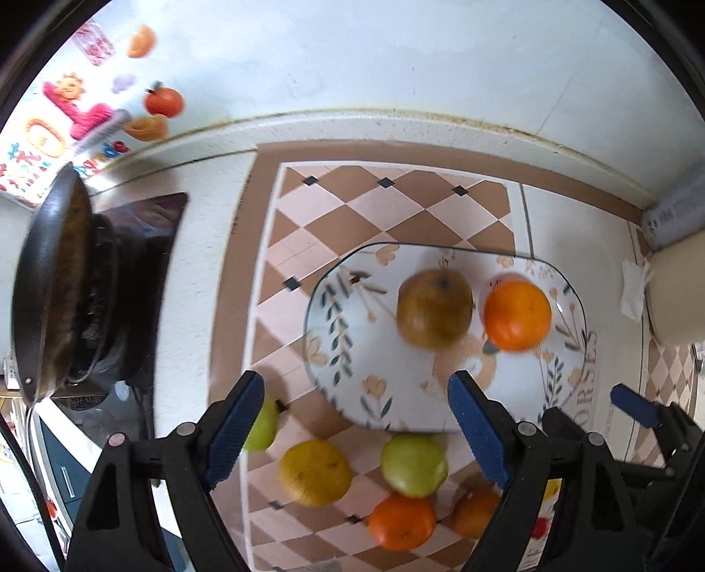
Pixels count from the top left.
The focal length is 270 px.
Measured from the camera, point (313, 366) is 21.4 centimetres away.
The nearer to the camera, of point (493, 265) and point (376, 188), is point (493, 265).
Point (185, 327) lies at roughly 25.8 centimetres from the camera.
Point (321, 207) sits 26.9 centimetres from the camera.
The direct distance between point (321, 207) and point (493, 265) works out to 18.0 centimetres.
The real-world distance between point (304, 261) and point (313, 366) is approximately 10.4 centimetres.
